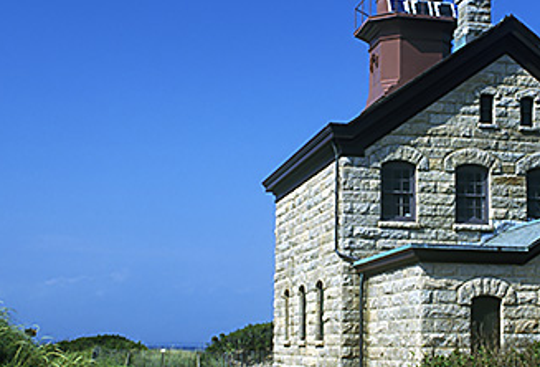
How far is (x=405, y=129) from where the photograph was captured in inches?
820

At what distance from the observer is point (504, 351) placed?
9.95 metres

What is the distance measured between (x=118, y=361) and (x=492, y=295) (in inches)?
704

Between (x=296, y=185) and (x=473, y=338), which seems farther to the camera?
(x=296, y=185)

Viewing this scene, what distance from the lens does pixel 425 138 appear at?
2094cm

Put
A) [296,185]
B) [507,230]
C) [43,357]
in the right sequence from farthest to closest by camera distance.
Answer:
[296,185], [507,230], [43,357]

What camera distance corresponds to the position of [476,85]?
21.5 m

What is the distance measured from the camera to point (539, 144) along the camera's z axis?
21532 mm

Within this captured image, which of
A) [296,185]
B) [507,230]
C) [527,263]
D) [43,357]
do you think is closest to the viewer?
[43,357]

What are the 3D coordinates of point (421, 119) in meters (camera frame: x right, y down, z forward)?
(3.47, -1.45, 20.94)

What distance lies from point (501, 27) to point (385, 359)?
8393 mm

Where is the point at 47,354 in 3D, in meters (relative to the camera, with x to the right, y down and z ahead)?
(-3.45, 2.66, 14.66)

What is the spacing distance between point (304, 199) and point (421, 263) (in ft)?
23.0

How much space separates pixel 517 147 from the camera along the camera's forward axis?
843 inches

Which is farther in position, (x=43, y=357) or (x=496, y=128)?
(x=496, y=128)

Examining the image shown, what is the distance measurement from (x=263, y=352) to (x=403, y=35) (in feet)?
42.7

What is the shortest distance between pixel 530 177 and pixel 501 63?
9.20ft

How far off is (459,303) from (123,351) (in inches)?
743

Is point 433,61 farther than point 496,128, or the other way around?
point 433,61

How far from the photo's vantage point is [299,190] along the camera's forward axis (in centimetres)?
2401

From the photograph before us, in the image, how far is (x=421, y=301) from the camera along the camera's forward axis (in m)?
16.7

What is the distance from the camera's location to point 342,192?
66.4ft

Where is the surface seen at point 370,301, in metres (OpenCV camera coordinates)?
(2.15, 2.52, 19.63)
